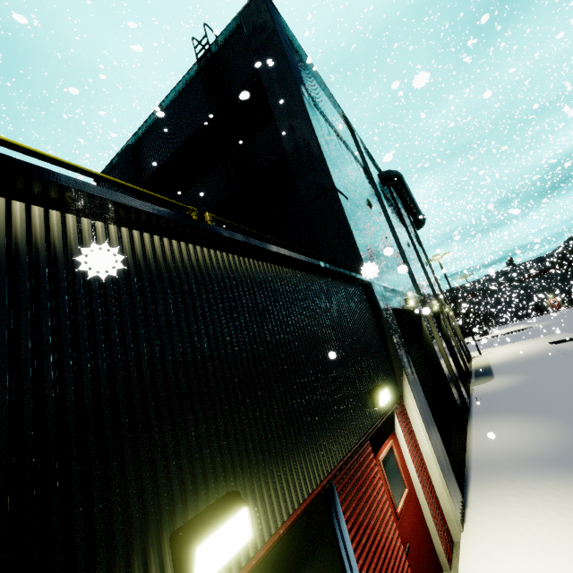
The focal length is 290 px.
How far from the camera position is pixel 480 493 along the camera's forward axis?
6.12 m

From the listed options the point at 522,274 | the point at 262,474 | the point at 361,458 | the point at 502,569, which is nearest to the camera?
the point at 262,474

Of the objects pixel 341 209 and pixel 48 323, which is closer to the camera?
pixel 48 323

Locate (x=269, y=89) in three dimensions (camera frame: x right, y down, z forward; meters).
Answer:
(-0.52, -5.87, 8.52)

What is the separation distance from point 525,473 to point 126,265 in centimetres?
891

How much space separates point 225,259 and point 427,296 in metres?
16.3

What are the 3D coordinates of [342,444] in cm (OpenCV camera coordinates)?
(66, 186, 338)

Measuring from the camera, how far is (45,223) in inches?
65.9

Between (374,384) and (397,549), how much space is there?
209 centimetres

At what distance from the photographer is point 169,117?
38.2 ft

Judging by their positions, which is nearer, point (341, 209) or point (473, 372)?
point (341, 209)

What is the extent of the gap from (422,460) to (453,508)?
93 cm

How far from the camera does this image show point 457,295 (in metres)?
68.5

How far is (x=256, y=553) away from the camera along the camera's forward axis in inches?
77.9

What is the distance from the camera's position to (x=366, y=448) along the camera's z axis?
12.6 ft

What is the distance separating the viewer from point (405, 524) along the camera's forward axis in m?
4.16

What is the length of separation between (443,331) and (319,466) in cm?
1859

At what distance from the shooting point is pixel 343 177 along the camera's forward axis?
9445mm

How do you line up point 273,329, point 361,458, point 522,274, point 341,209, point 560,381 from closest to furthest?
point 273,329 → point 361,458 → point 341,209 → point 560,381 → point 522,274

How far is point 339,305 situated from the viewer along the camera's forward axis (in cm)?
495

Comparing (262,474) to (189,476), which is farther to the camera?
(262,474)

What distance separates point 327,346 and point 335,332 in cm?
45

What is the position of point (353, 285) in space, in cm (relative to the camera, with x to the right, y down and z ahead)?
(140, -3, 600)
